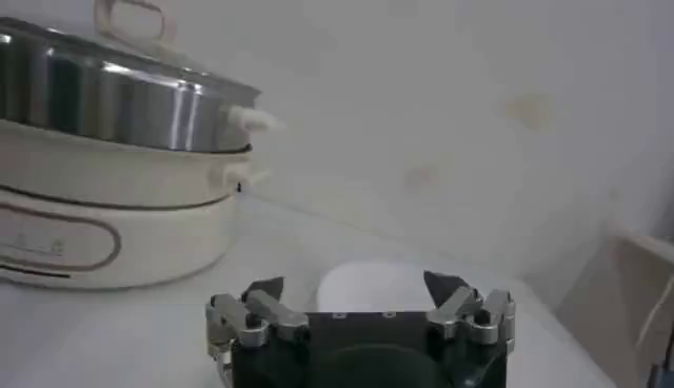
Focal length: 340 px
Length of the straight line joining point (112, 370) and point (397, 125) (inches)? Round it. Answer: 22in
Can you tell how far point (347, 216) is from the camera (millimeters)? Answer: 720mm
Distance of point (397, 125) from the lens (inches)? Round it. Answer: 26in
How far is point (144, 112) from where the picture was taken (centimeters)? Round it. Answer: 29cm
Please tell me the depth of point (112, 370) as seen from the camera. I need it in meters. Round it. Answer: 0.26m
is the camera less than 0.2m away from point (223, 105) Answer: Nope
